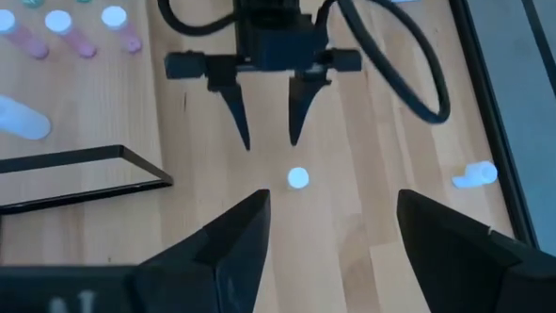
Would a gripper entering from the left border of the photo reach the bottle at column 23, row 123 sooner than one entering from the right border?
A) no
B) yes
Answer: B
Would the NumPy slice img[:, :img.shape[1] // 2] include the white cap at column 59, row 23?
A) yes
B) no
Answer: A
